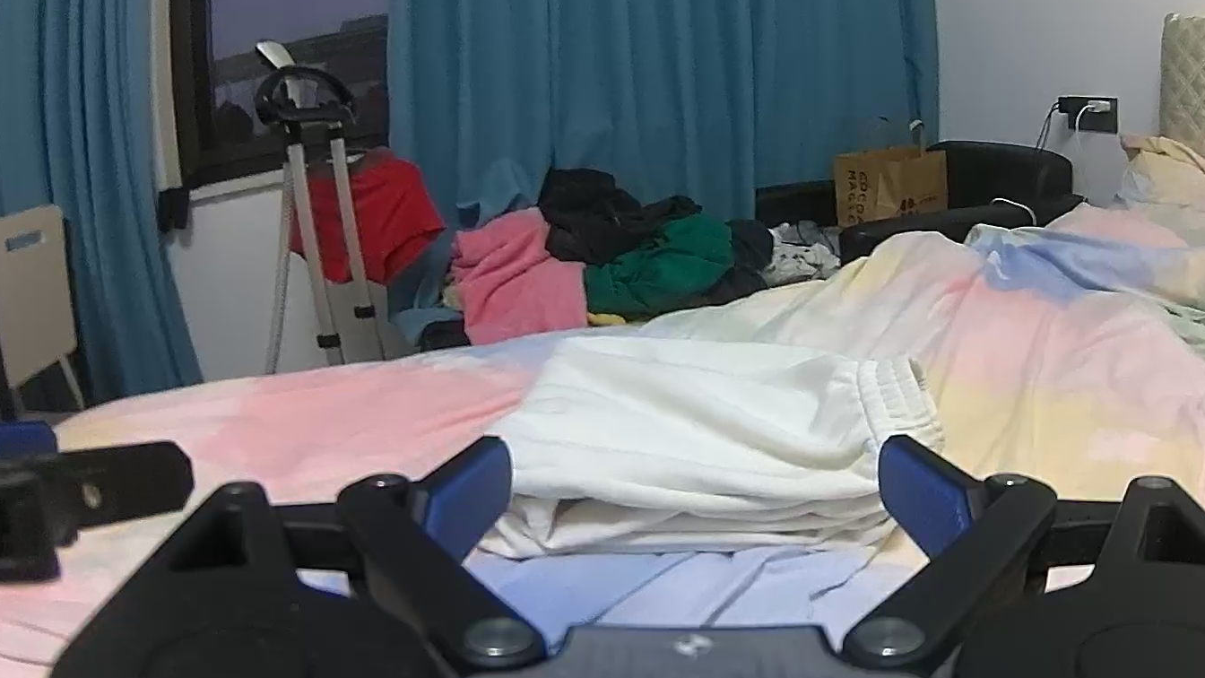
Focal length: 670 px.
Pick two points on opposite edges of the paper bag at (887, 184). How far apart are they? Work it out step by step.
Real span ≈ 29.3 cm
Endpoints: (835, 191), (946, 177)
Span in the image = √((946 − 835)² + (191 − 177)²) = 112 px
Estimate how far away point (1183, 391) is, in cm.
53.1
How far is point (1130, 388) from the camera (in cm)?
55.6
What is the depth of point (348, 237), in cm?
137.9
